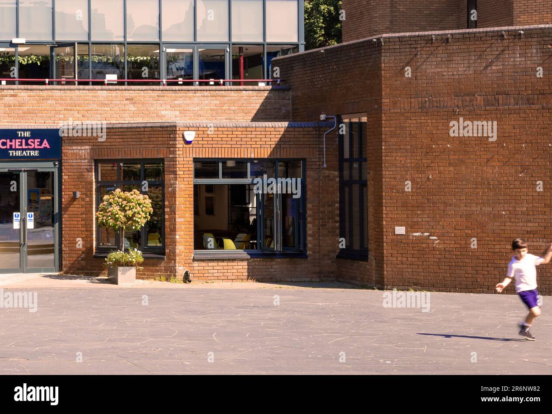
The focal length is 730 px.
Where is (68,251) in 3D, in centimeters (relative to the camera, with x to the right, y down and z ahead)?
(-536, 114, 1876)

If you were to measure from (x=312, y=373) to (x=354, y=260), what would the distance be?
30.4ft

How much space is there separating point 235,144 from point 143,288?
426 centimetres

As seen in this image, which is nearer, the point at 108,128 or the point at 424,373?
the point at 424,373

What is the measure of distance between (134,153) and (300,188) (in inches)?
168

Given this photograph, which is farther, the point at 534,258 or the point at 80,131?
the point at 80,131

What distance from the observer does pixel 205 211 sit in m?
18.1

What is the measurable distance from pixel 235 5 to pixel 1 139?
974 cm

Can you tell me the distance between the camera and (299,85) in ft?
64.3

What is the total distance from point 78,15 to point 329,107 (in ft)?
34.8

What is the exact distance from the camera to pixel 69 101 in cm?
1968

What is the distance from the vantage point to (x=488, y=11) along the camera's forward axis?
2444 centimetres

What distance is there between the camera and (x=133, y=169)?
18.5 meters

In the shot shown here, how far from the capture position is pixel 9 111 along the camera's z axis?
64.0ft

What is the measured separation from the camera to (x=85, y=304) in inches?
561

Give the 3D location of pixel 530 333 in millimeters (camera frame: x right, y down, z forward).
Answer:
(3819, 1893, 10885)

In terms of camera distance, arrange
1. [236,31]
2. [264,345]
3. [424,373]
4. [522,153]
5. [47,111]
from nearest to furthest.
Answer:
[424,373]
[264,345]
[522,153]
[47,111]
[236,31]

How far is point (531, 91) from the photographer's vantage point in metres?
15.9

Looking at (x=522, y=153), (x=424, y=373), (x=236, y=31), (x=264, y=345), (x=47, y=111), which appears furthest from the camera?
(x=236, y=31)

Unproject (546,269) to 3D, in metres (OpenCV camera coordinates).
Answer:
(5.93, 1.37, 15.91)

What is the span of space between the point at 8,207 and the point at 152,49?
821cm

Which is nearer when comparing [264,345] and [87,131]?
[264,345]

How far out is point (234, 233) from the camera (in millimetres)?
18533
